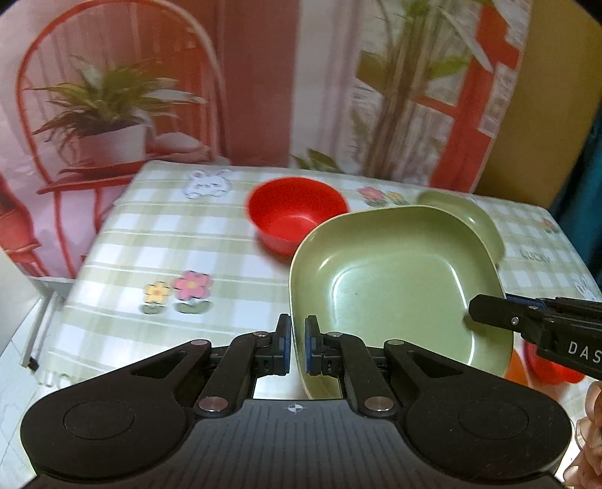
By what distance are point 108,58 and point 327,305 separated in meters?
0.470

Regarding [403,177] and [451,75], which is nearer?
[451,75]

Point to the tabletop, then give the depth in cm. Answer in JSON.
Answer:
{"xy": [151, 241], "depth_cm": 32.8}

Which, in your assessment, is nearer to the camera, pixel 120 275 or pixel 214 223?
pixel 120 275

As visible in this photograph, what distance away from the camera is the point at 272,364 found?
9.8 centimetres

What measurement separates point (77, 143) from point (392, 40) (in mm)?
582

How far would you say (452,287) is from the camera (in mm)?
184

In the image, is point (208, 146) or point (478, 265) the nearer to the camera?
point (478, 265)

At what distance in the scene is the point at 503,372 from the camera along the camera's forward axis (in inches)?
5.28

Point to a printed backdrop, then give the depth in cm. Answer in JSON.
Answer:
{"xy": [113, 94], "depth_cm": 33.9}

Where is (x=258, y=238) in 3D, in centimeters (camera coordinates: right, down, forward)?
(-4.7, -1.9, 34.7)

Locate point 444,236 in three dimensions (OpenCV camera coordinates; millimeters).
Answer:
(112, -13, 192)

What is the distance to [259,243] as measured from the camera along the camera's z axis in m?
0.342

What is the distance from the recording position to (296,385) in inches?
9.06

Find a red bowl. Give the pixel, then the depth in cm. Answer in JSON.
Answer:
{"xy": [297, 213], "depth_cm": 37.1}

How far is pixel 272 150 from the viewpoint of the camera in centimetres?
49.1

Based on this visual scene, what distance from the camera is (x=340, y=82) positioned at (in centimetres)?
38.3

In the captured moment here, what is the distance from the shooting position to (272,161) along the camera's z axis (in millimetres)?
511

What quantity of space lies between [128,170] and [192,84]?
0.759 ft

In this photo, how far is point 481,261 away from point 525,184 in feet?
1.863
